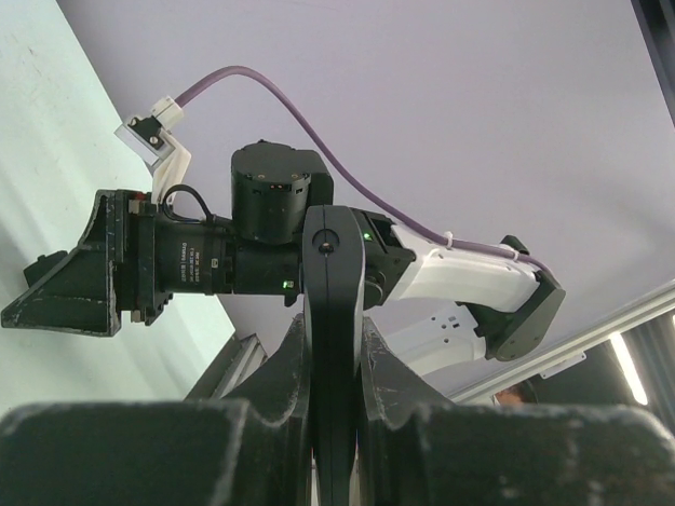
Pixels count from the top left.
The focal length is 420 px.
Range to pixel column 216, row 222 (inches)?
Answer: The depth of pixel column 216, row 222 is 13.0 inches.
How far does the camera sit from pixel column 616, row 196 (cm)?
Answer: Pixel column 616, row 196 sits 81.6 centimetres from the camera.
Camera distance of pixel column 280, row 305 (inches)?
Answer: Measured from the camera, pixel column 280, row 305 is 33.2 inches away.
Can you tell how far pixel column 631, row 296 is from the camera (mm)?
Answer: Measured from the camera, pixel column 631, row 296 is 848 millimetres away.
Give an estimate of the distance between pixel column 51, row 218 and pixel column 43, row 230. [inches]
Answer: Going straight from pixel column 51, row 218 to pixel column 43, row 230 covers 1.0 inches.
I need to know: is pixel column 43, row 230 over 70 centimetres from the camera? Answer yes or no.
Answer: No.
